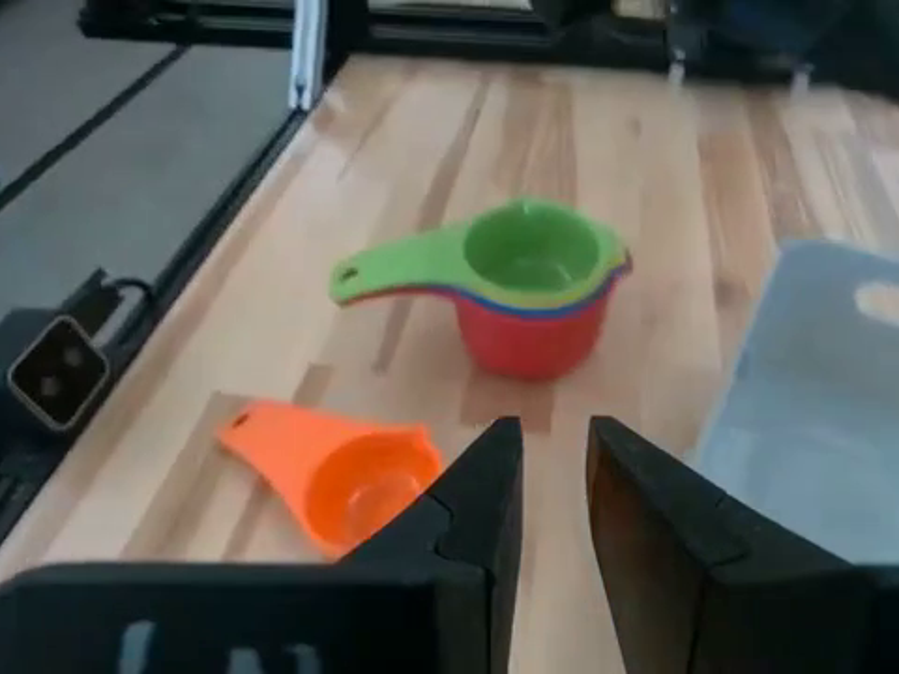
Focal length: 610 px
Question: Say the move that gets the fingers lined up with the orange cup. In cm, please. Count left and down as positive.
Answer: (8.0, 9.0)

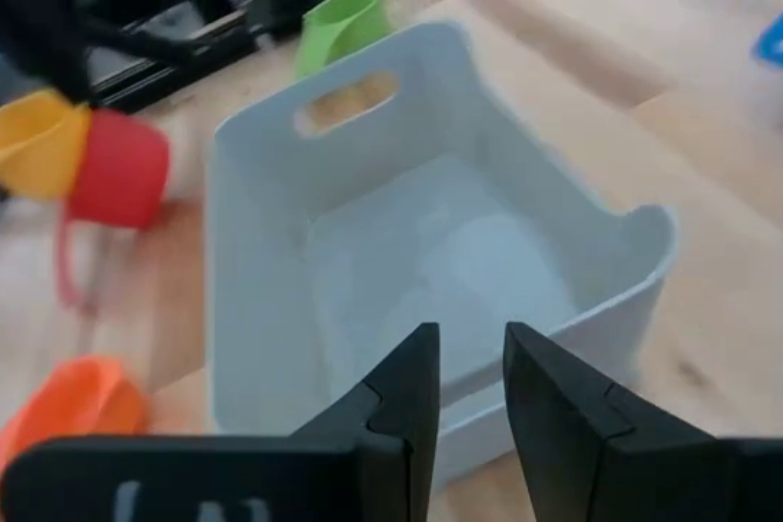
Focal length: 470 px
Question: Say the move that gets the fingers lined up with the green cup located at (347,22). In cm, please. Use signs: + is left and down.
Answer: (8.4, -11.0)

